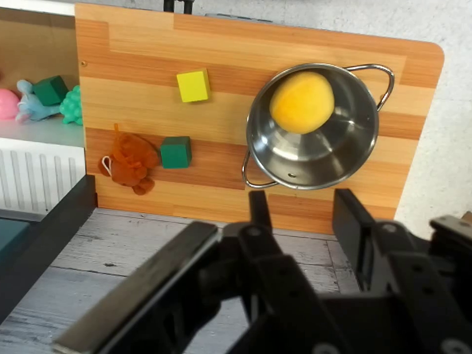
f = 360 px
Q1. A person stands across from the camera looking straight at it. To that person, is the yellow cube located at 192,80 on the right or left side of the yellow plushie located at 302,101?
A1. Right.

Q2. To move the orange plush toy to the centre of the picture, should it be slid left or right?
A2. Right.

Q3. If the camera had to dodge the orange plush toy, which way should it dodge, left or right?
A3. Right.

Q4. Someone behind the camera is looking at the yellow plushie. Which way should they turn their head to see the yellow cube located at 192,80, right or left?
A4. Left.

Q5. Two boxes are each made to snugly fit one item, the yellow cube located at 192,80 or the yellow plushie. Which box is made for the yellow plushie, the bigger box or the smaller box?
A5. The bigger box.

